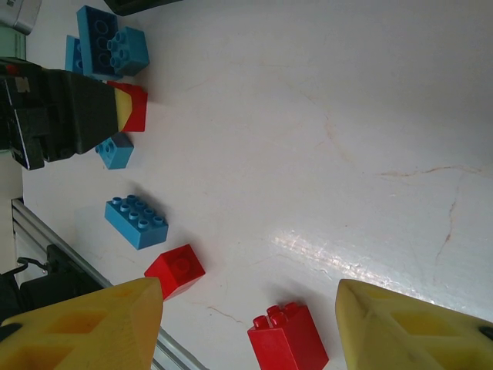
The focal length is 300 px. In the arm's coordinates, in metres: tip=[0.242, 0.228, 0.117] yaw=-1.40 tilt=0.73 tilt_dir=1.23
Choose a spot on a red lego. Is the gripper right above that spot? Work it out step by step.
Red lego: at (285, 339)
Going straight down, the gripper lands at: (360, 225)
Offset right in the image ≈ -0.030 m
Offset up in the image ≈ -0.070 m
Image right, in the arm's axes = (cos(yaw), sin(yaw)) = (cos(-1.40), sin(-1.40)) = (0.170, -0.985)
Image up, in the arm's axes = (-sin(yaw), cos(yaw)) = (0.985, 0.170)
Move = offset right × image right + offset up × image up = -0.030 × (0.170, -0.985) + (-0.070) × (0.985, 0.170) = (-0.074, 0.018) m
New position = tip + move = (0.242, 0.228) + (-0.074, 0.018) = (0.168, 0.246) m
Distance to move = √((-0.074)² + 0.018²) = 0.076 m
Lined up (within 0.02 m)? 0.076 ≥ 0.02, so no
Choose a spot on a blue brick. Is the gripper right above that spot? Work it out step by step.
Blue brick: at (135, 221)
Going straight down, the gripper lands at: (360, 225)
Offset right in the image ≈ -0.198 m
Offset up in the image ≈ -0.026 m
Image right, in the arm's axes = (cos(yaw), sin(yaw)) = (cos(-1.40), sin(-1.40)) = (0.170, -0.985)
Image up, in the arm's axes = (-sin(yaw), cos(yaw)) = (0.985, 0.170)
Move = offset right × image right + offset up × image up = -0.198 × (0.170, -0.985) + (-0.026) × (0.985, 0.170) = (-0.059, 0.191) m
New position = tip + move = (0.242, 0.228) + (-0.059, 0.191) = (0.183, 0.419) m
Distance to move = √((-0.059)² + 0.191²) = 0.200 m
Lined up (within 0.02 m)? 0.200 ≥ 0.02, so no
